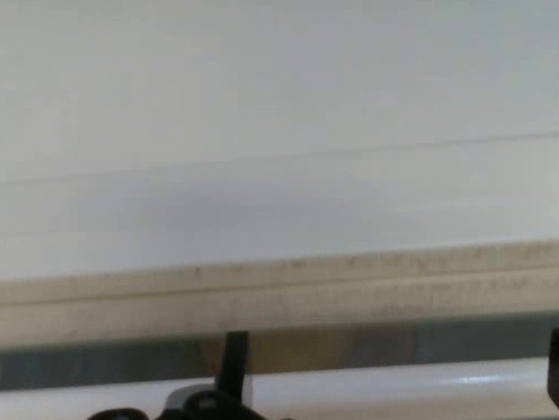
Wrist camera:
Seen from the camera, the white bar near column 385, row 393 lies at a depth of 24.1 cm.
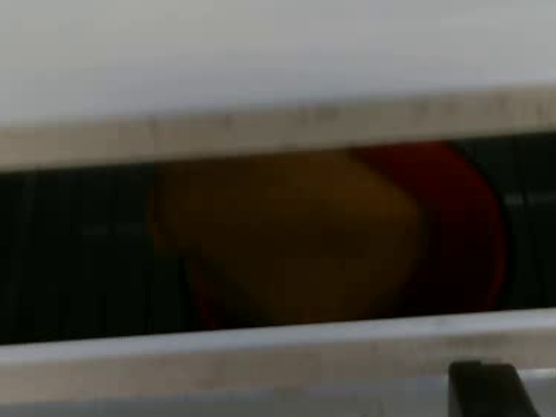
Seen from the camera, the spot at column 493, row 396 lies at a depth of 15.0 cm.
